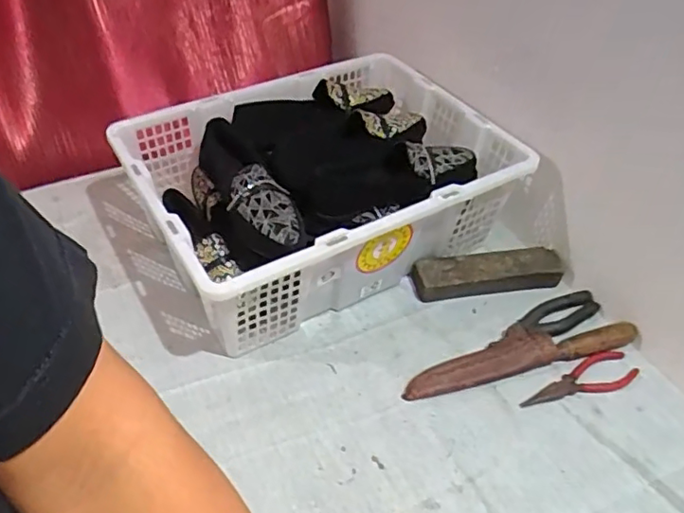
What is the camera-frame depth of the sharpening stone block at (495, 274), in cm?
80.8
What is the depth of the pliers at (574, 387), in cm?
70.1
